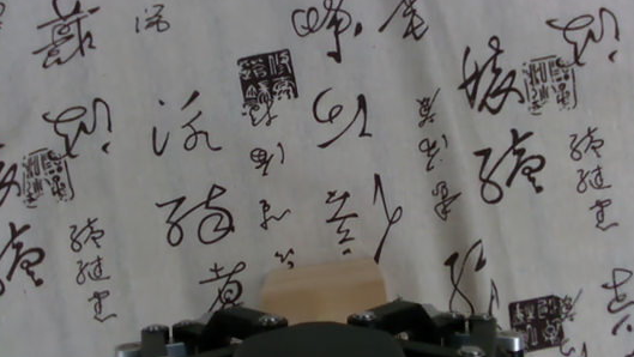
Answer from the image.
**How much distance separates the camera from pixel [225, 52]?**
Maybe 308 mm.

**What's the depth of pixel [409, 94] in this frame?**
306 mm or so.

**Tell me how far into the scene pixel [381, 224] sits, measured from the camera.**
Approximately 308 mm.

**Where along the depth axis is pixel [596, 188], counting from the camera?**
I'd say 308 mm.

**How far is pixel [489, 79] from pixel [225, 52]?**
I'd say 150 mm.

